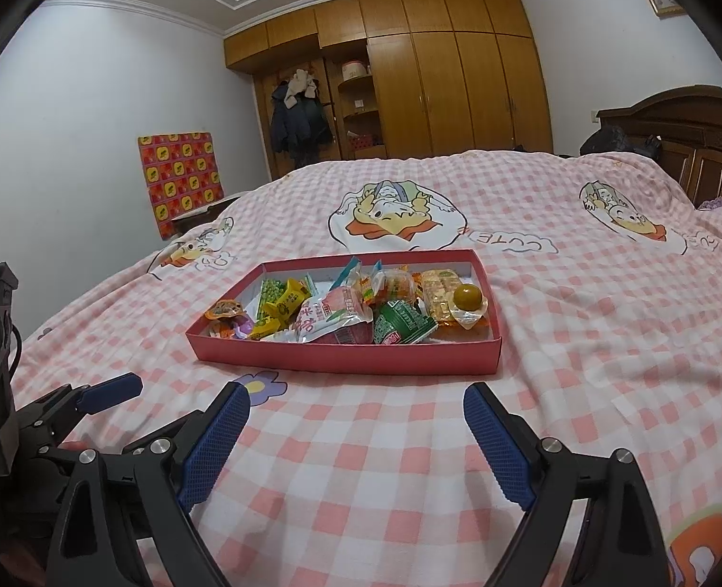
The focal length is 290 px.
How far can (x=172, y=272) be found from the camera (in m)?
0.533

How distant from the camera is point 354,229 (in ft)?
1.728

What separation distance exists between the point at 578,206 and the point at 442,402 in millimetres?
598

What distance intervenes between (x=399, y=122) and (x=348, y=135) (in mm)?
726

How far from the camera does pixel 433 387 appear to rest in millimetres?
185

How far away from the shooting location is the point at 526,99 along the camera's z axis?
75.32 inches

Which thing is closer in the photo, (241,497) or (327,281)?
(241,497)

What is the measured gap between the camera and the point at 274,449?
0.479ft

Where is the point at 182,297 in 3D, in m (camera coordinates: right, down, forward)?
(-0.269, 0.003, 0.383)

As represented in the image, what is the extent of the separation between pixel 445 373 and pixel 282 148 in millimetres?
3300

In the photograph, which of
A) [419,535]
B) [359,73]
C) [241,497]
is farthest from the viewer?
[359,73]

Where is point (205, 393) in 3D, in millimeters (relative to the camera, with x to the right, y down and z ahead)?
(-126, 79, 201)

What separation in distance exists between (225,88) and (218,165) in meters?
0.947

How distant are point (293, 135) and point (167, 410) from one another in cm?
306.6

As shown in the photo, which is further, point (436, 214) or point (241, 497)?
point (436, 214)

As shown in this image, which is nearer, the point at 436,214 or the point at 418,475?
the point at 418,475

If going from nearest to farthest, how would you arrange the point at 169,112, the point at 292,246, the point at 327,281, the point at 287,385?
the point at 287,385 → the point at 327,281 → the point at 292,246 → the point at 169,112

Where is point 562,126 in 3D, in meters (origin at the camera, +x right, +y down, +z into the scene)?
(1.747, -1.469, 1.780)

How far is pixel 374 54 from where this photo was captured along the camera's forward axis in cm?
198.2

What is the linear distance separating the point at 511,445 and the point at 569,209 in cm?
62.3

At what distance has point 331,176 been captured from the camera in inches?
29.10

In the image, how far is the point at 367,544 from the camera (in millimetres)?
93

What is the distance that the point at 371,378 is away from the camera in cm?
20.6
